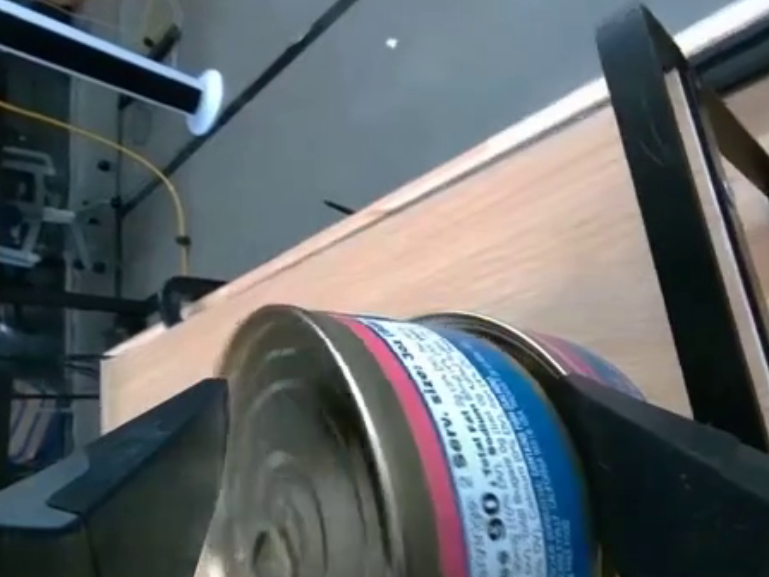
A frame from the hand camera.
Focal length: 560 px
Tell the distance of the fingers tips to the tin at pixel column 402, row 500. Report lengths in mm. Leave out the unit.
34
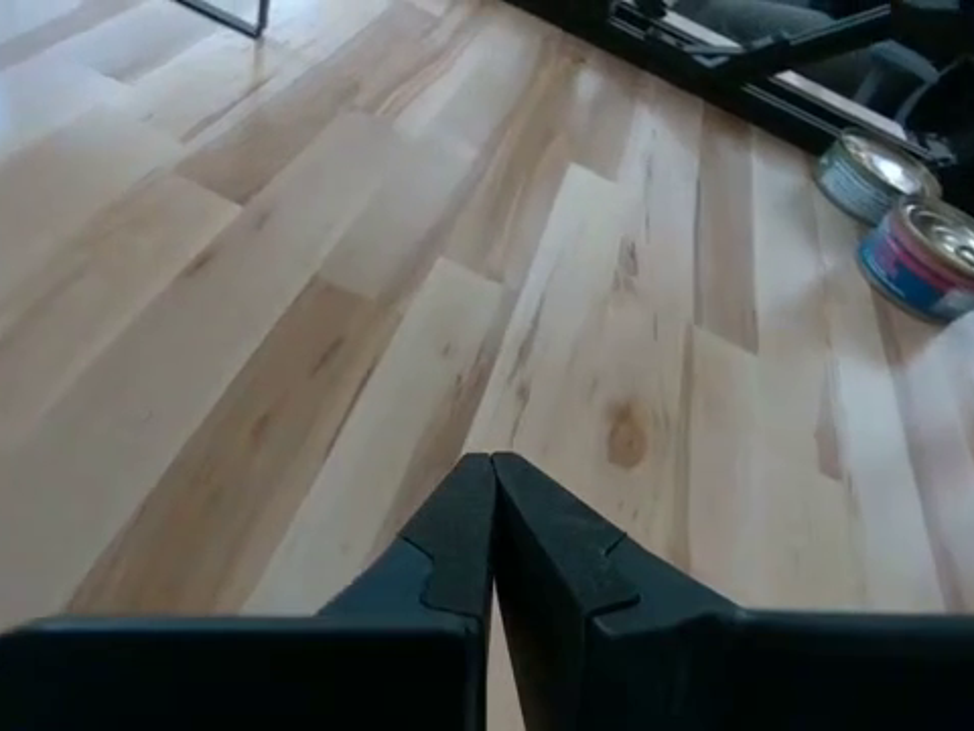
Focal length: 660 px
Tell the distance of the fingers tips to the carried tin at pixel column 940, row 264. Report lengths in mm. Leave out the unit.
441
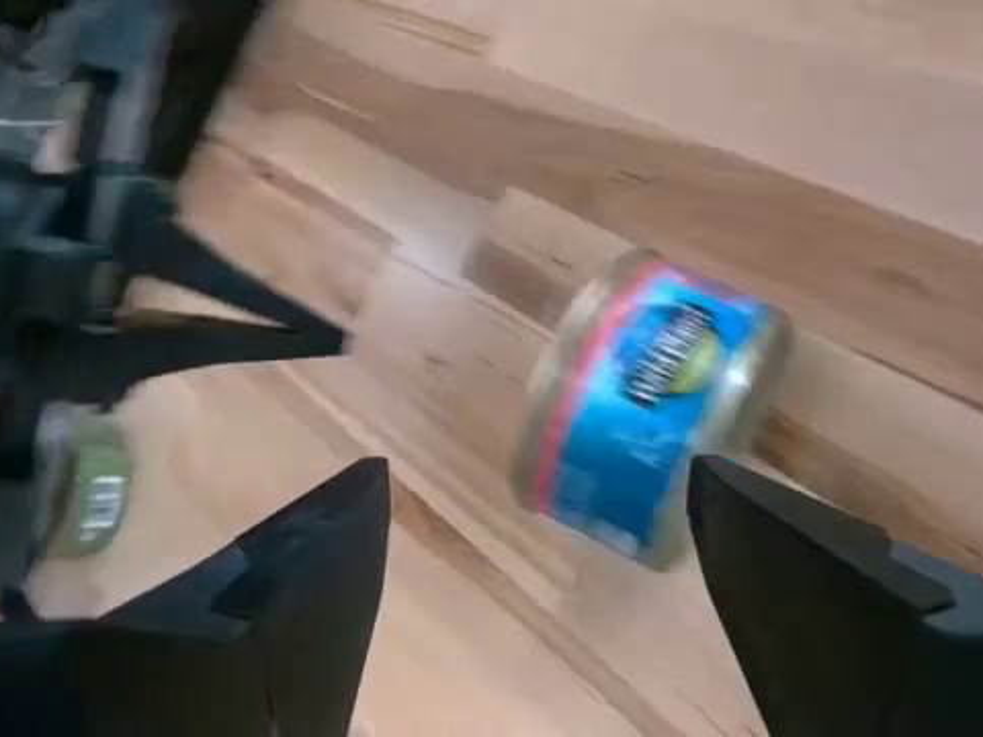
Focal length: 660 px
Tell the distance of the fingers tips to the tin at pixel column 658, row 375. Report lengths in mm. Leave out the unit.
61
